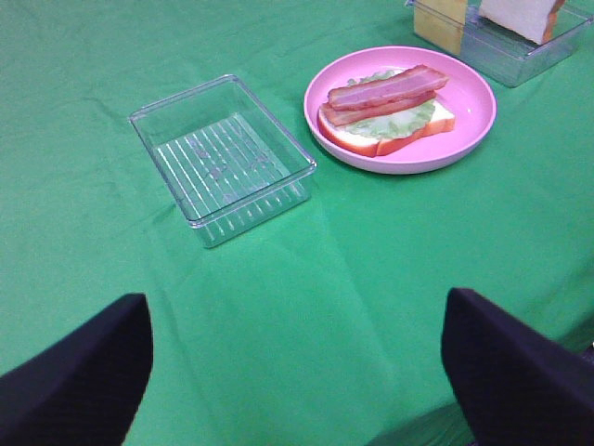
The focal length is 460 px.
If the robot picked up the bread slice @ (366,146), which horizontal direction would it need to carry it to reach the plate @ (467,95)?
right

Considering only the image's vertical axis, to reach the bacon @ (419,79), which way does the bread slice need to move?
up

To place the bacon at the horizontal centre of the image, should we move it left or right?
left

